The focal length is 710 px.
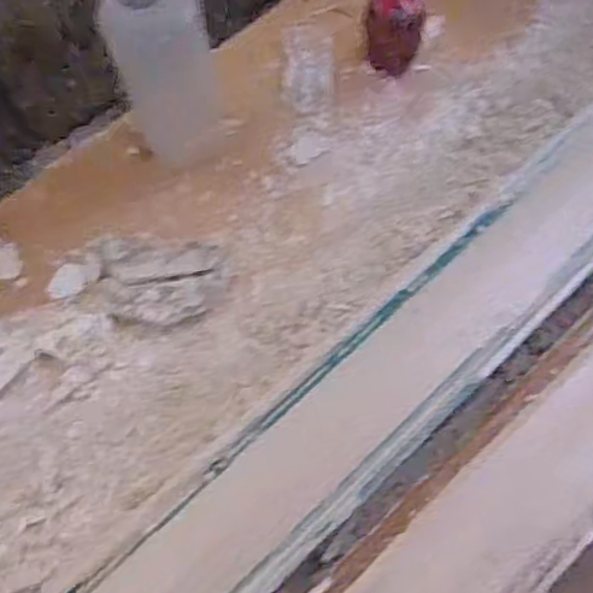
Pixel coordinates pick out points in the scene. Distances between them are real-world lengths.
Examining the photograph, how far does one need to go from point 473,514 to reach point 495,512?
0.058ft

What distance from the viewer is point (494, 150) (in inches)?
28.51

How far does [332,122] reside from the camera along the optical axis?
0.747 metres

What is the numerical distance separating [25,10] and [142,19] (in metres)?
0.736

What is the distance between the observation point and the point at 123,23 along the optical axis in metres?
0.578

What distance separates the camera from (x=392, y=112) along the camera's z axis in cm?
74.9

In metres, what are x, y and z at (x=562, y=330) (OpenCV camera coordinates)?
(0.234, 0.030, 0.624)

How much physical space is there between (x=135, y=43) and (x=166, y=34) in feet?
0.092

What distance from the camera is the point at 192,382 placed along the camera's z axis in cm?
65.5

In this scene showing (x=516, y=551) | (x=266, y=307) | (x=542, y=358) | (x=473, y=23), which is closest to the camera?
(x=516, y=551)

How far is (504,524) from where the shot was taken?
1.828 ft

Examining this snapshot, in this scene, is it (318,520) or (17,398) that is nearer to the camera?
(318,520)

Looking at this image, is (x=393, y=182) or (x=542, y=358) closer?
(x=542, y=358)

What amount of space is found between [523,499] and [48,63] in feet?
3.702

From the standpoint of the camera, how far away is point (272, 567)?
0.566 m

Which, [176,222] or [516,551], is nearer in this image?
[516,551]

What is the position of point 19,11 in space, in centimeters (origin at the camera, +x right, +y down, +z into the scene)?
(-46.2, -47.7, 117.6)

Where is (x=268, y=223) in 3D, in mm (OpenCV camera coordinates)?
(-28, -74, 713)

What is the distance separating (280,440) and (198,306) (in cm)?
16.1

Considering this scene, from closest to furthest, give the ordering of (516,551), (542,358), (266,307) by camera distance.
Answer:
(516,551) < (542,358) < (266,307)

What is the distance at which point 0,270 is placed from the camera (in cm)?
70.5

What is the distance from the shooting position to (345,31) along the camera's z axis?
76.9cm

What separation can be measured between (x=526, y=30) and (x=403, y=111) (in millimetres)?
184
